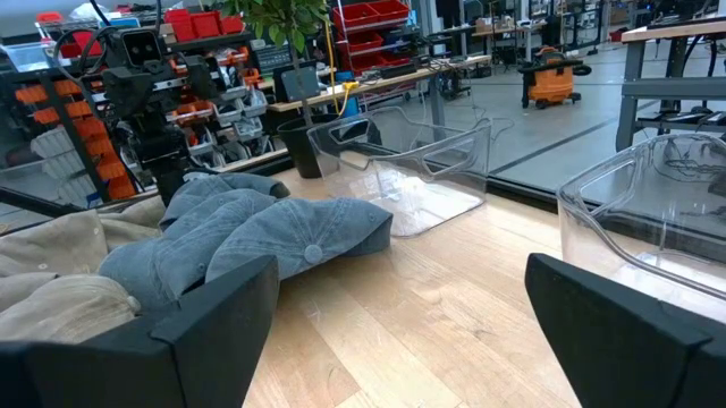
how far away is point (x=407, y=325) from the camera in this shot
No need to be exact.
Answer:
about 0.30 metres
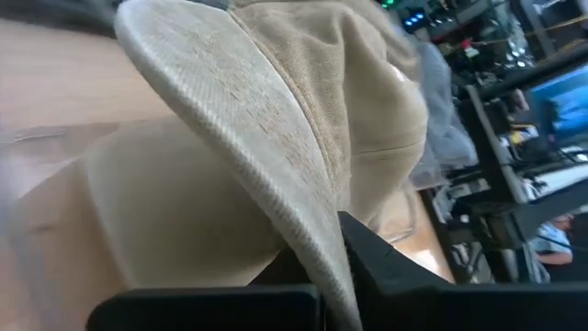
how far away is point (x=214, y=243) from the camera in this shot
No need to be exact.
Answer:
about 0.17 metres
